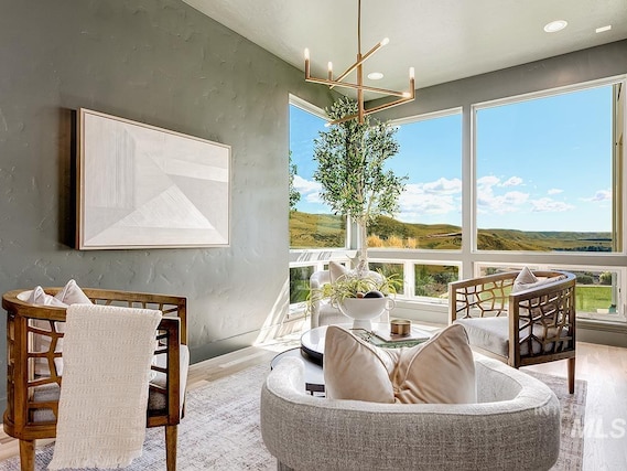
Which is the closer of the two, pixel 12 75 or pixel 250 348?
pixel 12 75

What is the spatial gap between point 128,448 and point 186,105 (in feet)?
8.62

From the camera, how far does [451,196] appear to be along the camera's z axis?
519 centimetres

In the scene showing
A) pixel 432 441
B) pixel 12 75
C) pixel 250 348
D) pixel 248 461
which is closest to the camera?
pixel 432 441

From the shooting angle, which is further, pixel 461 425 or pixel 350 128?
pixel 350 128

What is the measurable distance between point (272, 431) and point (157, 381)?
988mm

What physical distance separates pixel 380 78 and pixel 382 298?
3269 millimetres

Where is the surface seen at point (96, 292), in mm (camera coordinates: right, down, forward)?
(-1195, 316, 2316)

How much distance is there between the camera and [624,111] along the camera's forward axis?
4092 millimetres

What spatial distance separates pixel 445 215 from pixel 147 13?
3840 mm

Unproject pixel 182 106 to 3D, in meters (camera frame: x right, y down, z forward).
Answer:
(-1.06, -1.04, 3.38)

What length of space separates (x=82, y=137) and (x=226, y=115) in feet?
4.64

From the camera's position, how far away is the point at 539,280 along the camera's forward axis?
3.41m

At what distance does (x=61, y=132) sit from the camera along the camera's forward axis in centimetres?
262

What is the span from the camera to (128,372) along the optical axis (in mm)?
1621

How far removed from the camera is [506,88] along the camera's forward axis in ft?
15.5

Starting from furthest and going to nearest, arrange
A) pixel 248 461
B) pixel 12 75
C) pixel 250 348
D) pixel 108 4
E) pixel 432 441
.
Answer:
1. pixel 250 348
2. pixel 108 4
3. pixel 12 75
4. pixel 248 461
5. pixel 432 441

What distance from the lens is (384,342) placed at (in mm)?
2340

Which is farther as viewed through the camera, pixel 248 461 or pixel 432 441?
pixel 248 461

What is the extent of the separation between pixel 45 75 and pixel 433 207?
13.9ft

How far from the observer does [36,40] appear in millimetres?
2500

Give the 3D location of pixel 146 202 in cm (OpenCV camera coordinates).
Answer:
(-121, -24, 303)

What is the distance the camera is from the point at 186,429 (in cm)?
233
